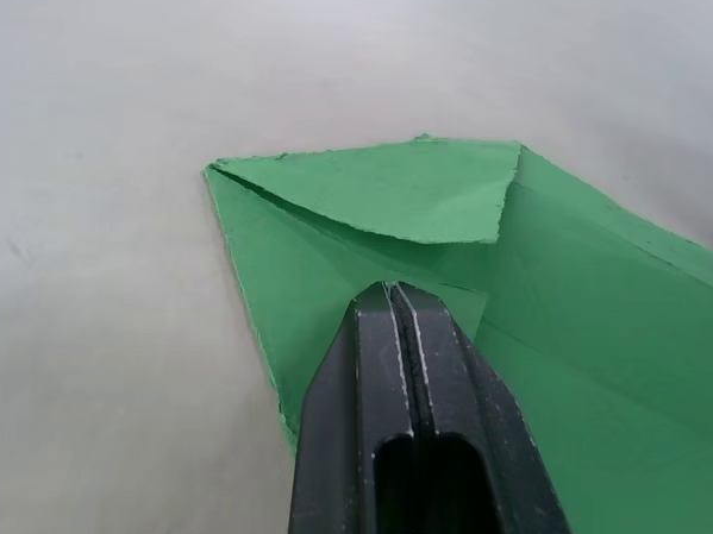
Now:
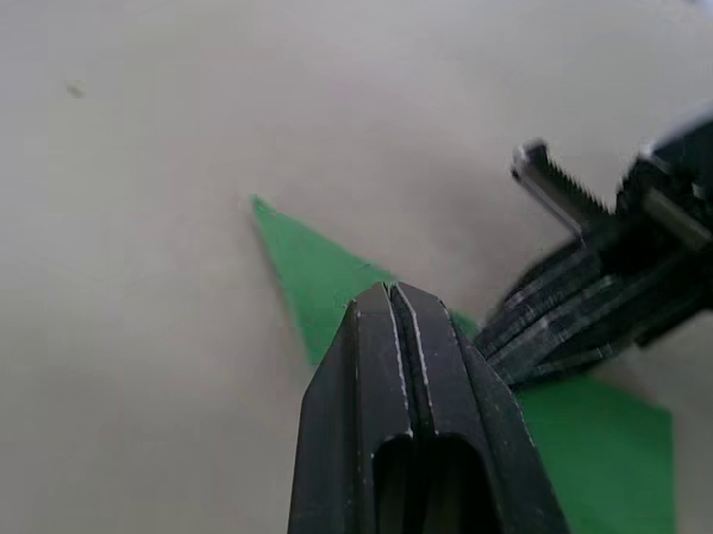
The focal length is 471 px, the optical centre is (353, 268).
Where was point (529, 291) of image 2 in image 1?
moved
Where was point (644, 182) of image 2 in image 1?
moved
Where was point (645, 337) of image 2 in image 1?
moved
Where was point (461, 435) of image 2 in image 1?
on the gripper
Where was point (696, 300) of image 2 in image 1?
moved
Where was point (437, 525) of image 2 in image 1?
on the gripper
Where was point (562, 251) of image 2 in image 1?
moved
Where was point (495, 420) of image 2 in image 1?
on the gripper
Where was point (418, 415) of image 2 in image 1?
on the gripper
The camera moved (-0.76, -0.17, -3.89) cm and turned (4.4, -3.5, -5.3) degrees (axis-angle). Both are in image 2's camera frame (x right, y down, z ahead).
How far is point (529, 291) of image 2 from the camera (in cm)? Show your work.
In image 1: it moved, so can't triangulate
Estimated depth ≈ 13.9 cm
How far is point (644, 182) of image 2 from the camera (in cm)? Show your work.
In image 1: it moved, so can't triangulate
Estimated depth ≈ 13.7 cm
